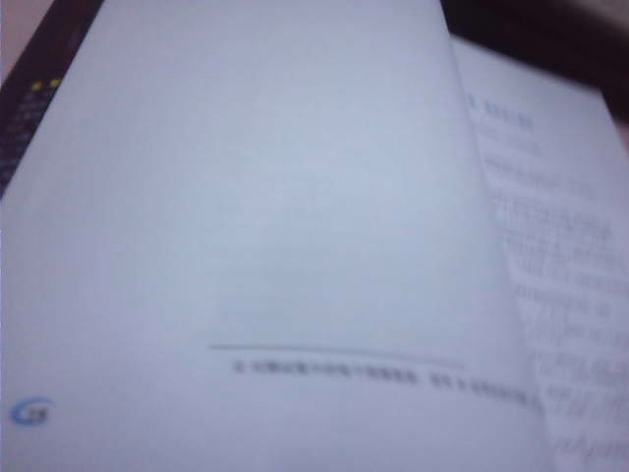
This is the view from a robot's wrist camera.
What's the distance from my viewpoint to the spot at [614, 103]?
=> 34.7 centimetres
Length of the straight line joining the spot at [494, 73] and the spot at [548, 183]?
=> 9.4 centimetres
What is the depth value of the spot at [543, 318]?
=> 19.1 centimetres
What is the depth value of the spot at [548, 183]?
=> 25.1 centimetres
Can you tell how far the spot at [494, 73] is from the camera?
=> 30.0 centimetres
